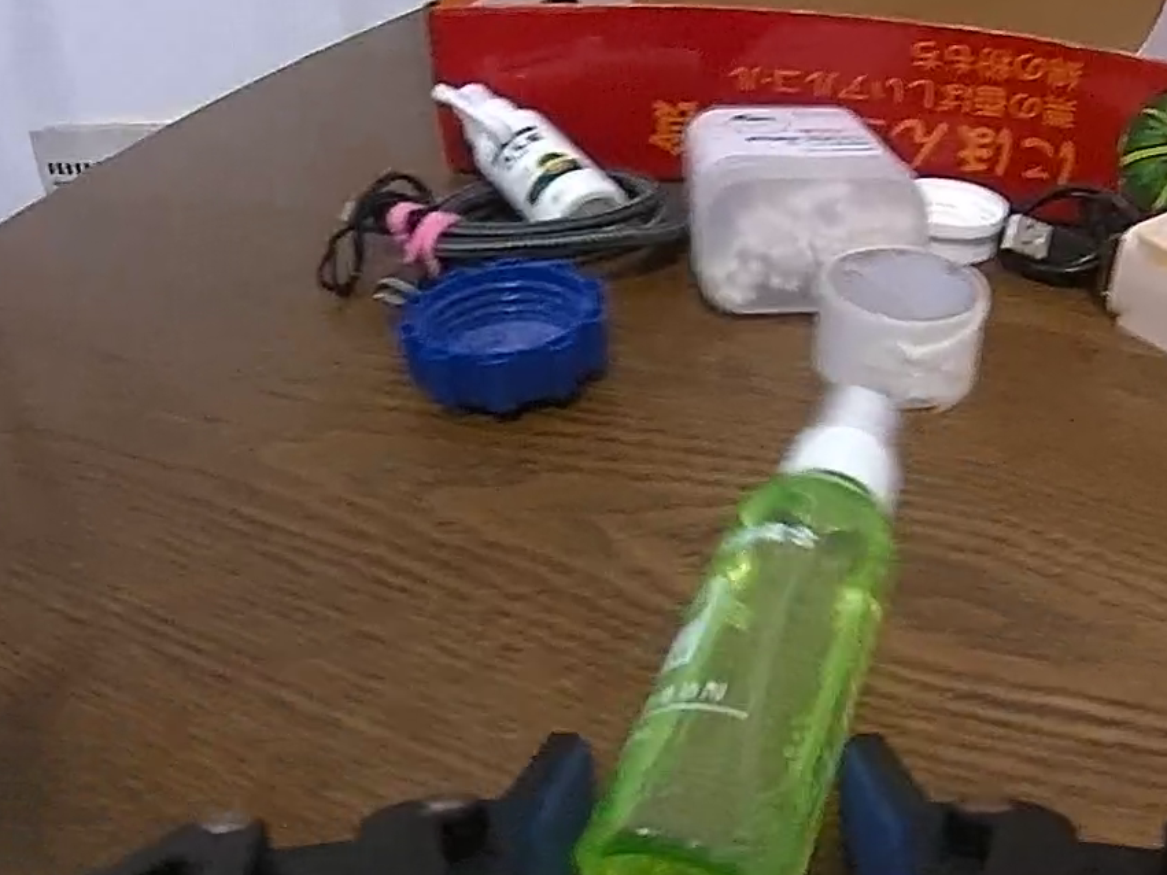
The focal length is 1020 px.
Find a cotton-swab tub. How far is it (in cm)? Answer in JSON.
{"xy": [798, 221], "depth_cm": 27.8}
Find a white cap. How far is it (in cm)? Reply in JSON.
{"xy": [908, 324], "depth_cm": 24.3}
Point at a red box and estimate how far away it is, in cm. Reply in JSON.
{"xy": [853, 91], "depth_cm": 33.4}
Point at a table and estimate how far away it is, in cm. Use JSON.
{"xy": [167, 557], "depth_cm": 21.3}
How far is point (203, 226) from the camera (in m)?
0.36
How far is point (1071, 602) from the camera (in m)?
0.21
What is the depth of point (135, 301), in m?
0.31
